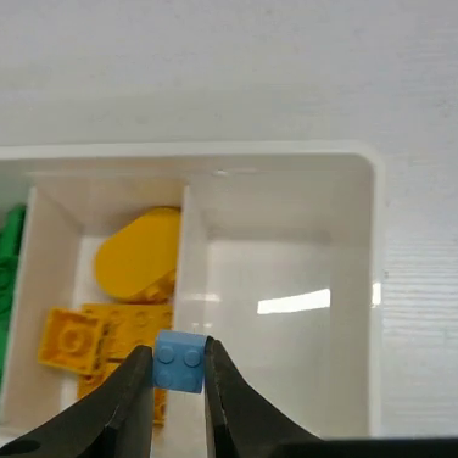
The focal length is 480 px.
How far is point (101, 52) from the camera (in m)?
0.347
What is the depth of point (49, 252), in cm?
27.5
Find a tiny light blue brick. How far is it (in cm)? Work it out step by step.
Position in the image: (178, 355)
Opposite edges: (175, 390), (182, 332)
Span in the image = sqrt((182 - 175)^2 + (390 - 332)^2) = 58 px
Actual span: about 1.8 cm
Distance = focal length * actual span / span in the image = 480 * 1.8 / 58 = 14.9 cm
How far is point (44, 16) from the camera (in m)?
0.364
